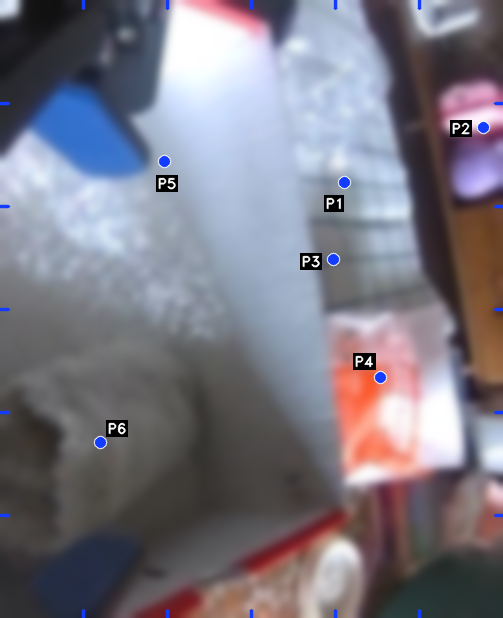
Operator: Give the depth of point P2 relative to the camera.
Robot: Approximately 66 inches.
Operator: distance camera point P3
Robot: 21 inches or so.
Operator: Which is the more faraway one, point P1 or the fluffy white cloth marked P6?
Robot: The more distant is point P1.
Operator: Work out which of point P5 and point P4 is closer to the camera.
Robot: It looks like point P5 is nearer.
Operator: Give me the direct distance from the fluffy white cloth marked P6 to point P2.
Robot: Around 67 inches.
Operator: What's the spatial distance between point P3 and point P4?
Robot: ~5 inches
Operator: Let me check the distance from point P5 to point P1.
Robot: About 10 inches.
